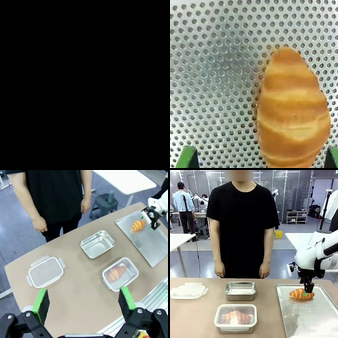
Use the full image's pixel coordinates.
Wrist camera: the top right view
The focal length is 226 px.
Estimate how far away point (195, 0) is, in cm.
18.0
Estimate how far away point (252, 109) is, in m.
0.219
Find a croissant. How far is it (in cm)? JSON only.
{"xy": [293, 115], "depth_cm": 17.7}
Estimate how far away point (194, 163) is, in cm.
12.0
